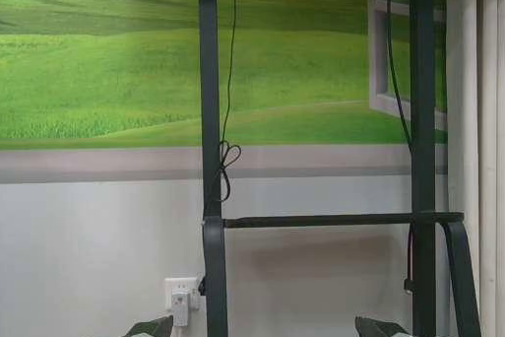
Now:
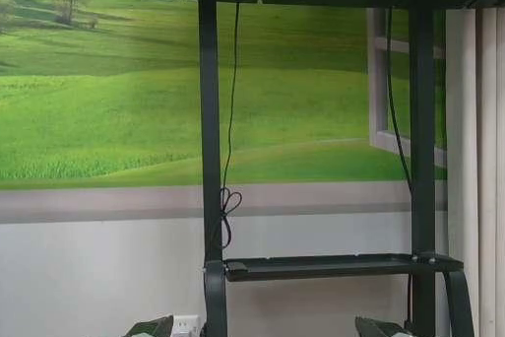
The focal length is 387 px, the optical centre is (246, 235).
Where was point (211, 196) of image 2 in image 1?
[209, 149]
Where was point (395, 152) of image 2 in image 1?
[395, 114]
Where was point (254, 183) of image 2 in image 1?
[253, 145]
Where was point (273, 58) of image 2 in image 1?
[272, 19]
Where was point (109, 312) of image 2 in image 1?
[108, 274]
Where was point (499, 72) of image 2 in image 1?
[500, 29]
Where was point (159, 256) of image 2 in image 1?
[158, 218]
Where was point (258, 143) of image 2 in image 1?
[257, 104]
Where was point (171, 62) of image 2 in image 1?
[171, 22]
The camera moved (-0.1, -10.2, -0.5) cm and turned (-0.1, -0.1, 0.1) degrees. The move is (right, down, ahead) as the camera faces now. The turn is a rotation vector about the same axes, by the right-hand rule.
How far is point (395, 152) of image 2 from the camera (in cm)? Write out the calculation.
Same point in image 1: (395, 114)
Lens distortion: small
With the camera's turn undone = (395, 114) rotated by (0.1, 0.1, -0.1) degrees = (396, 113)
Shift in y = 113 - 152 = -39 px
Pixels from centre = 113 - 235 = -122 px
Depth = (focal length × move down - pixels from centre × move ahead) / shift = (387 × (-10.2) - (-122) × (-0.5)) / (-39) = (-3947.4 - 61) / (-39) = -4008.4 / (-39) = 102.8 cm
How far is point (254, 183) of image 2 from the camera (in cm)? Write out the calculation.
Same point in image 1: (253, 145)
Lens distortion: small
With the camera's turn undone = (253, 145) rotated by (0.1, 0.1, -0.1) degrees = (254, 144)
Shift in y = 144 - 183 = -39 px
Pixels from centre = 144 - 235 = -91 px
Depth = (focal length × move down - pixels from centre × move ahead) / shift = (387 × (-10.2) - (-91) × (-0.5)) / (-39) = (-3947.4 - 45.5) / (-39) = -3992.9 / (-39) = 102.4 cm
